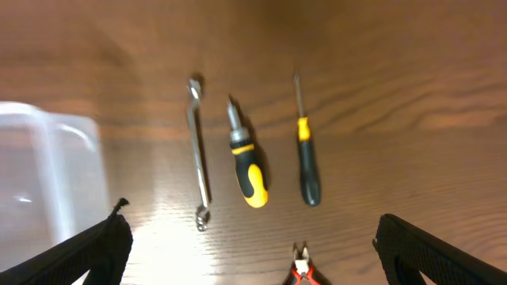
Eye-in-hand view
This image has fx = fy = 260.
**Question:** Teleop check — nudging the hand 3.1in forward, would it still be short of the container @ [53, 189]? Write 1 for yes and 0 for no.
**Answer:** 1

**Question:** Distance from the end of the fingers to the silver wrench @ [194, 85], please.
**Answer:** approx. 8.5in

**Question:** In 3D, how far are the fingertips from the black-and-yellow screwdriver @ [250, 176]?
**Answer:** approx. 6.7in

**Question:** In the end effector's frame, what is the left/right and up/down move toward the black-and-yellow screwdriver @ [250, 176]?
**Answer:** left: 0.1in, down: 2.9in

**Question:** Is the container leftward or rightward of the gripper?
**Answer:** left

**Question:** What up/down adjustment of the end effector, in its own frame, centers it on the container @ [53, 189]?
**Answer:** down: 3.6in

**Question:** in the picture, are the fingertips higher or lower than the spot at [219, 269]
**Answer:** higher

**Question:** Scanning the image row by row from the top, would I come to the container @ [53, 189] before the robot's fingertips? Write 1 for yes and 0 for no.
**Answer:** 1

